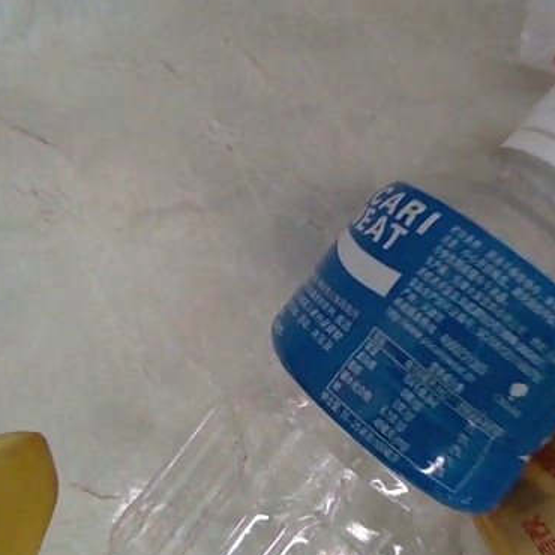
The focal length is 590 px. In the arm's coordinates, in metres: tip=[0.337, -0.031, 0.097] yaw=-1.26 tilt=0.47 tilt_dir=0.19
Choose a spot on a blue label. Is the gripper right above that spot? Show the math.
Blue label: at (443, 374)
Going straight down, the gripper lands at: (343, 437)
Offset right in the image ~ 0.018 m
Offset up in the image ~ 0.012 m
Image right, in the arm's axes = (cos(yaw), sin(yaw)) = (cos(-1.26), sin(-1.26)) = (0.306, -0.952)
Image up, in the arm's axes = (-sin(yaw), cos(yaw)) = (0.952, 0.306)
Move = offset right * image right + offset up * image up = 0.018 * (0.306, -0.952) + 0.012 * (0.952, 0.306) = (0.017, -0.013) m
Goal = tip + move = (0.337, -0.031) + (0.017, -0.013) = (0.354, -0.044) m
Distance to move = sqrt(0.017**2 + (-0.013)**2) = 0.021 m
Lined up (within 0.02 m)? 0.021 >= 0.02, so no
